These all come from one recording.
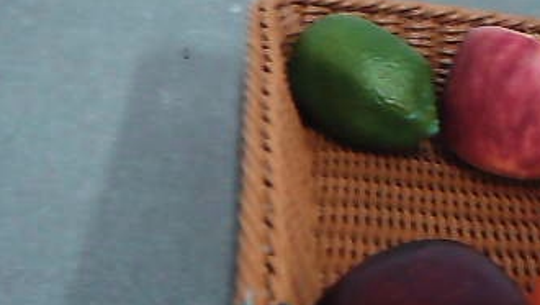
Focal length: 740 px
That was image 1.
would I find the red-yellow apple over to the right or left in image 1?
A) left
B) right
B)

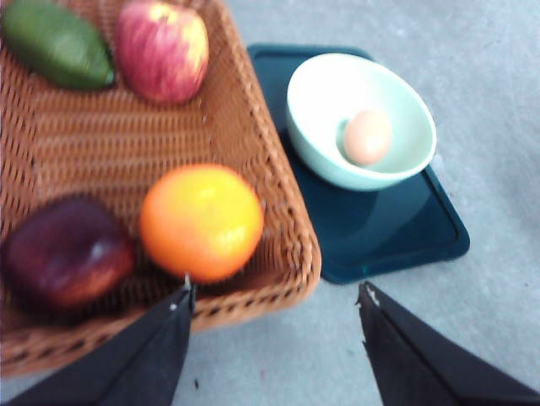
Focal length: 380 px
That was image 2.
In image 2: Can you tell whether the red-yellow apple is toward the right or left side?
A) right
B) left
B)

